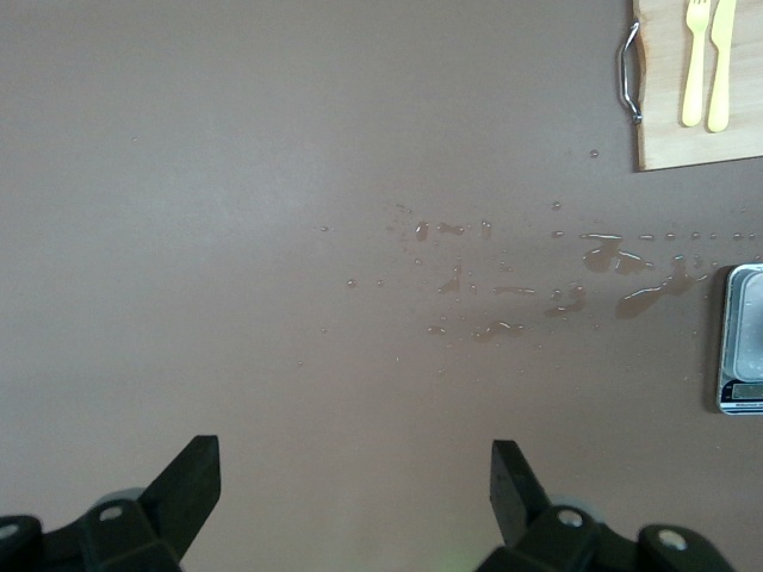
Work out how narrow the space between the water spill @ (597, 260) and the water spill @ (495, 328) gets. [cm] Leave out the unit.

11.4

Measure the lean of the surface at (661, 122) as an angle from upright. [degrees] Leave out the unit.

86

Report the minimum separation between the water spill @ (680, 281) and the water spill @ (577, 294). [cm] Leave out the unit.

4.2

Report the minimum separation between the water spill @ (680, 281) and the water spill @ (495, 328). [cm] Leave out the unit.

12.4

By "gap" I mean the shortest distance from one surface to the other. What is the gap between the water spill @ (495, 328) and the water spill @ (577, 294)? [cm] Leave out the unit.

3.4

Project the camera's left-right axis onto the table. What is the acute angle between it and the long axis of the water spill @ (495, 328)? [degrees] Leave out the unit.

10

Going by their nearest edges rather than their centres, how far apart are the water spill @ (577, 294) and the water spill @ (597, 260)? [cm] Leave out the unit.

2.5

